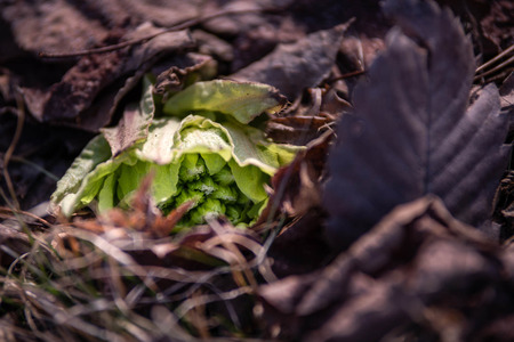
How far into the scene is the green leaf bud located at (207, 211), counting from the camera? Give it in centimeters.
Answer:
16.8 cm.
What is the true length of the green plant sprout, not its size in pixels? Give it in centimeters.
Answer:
6.1 cm.
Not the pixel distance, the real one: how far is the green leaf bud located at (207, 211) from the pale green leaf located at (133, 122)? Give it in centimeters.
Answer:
3.0 cm.
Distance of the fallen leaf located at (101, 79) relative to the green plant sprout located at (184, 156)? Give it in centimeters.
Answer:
3.4 cm.
